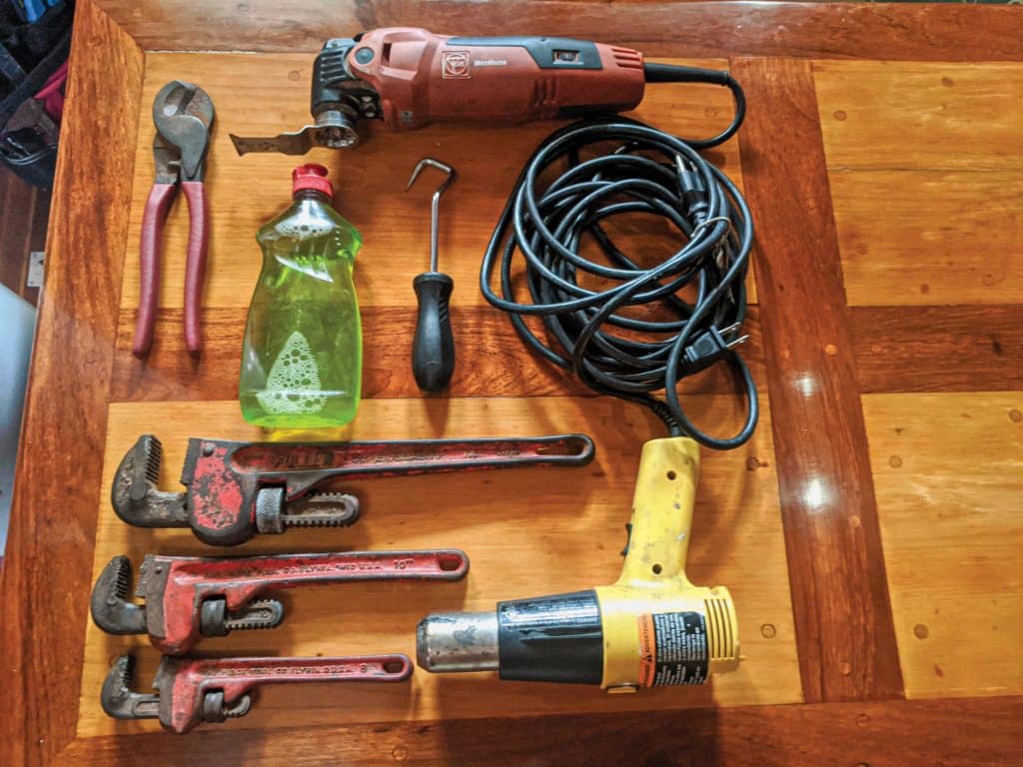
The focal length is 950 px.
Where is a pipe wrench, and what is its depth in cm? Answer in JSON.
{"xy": [299, 479], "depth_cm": 66.2}
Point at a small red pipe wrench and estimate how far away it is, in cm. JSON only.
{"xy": [228, 684], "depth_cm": 62.7}
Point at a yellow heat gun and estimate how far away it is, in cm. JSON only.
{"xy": [612, 614], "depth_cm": 61.3}
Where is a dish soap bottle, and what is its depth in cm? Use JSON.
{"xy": [304, 316], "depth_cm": 70.2}
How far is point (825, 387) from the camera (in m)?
0.721
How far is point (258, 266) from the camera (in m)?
0.725
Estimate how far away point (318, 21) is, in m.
0.782
